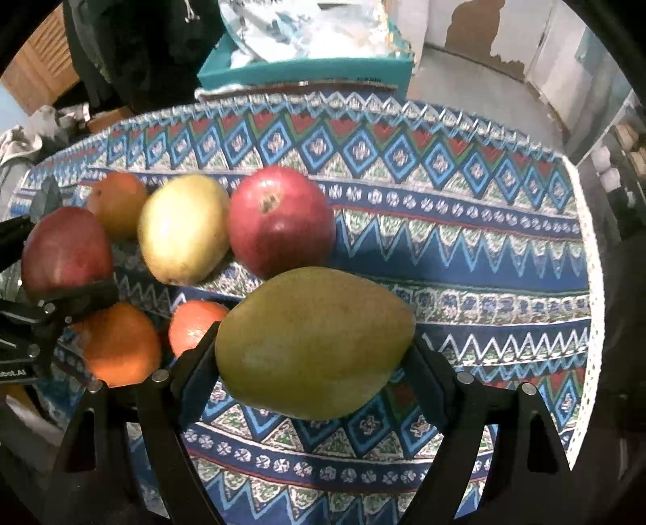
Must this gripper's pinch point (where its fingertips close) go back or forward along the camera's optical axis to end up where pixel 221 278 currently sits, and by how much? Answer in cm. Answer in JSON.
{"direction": "forward", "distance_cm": 5.1}

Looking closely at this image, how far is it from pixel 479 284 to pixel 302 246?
0.448 ft

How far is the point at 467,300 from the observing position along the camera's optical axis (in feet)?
0.513

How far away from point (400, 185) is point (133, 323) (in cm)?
22.1

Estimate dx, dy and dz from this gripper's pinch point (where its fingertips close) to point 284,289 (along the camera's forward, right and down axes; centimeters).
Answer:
(-3.6, -1.2, -2.6)

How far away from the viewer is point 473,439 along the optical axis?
0.043m

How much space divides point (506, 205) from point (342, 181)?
15.1 centimetres

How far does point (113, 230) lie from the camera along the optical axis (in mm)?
158

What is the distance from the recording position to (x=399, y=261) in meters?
0.173

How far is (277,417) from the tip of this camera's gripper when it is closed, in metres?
0.074

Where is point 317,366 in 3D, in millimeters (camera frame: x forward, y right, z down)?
(81, 2, 36)

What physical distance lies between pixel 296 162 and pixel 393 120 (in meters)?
0.096

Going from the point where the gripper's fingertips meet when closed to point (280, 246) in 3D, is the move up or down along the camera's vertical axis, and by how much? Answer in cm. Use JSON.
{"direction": "up", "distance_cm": 4.4}

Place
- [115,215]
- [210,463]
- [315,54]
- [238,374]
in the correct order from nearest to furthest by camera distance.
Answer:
[238,374] → [210,463] → [115,215] → [315,54]

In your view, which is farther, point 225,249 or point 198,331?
point 225,249

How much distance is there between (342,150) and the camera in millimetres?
197

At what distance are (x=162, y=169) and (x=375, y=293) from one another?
0.798 feet

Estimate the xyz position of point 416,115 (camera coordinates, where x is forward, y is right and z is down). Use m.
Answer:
(0.187, 0.096, -0.135)

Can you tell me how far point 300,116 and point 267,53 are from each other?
0.894ft

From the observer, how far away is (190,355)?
8.3 centimetres

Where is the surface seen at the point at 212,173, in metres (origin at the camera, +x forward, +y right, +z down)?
(0.207, -0.092, -0.081)

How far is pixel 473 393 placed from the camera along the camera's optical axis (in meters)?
0.060

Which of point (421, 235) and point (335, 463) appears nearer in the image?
point (335, 463)

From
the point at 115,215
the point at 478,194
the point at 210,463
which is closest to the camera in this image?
the point at 210,463

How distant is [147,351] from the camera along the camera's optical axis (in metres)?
0.131

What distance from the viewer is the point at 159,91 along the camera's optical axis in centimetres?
45.5
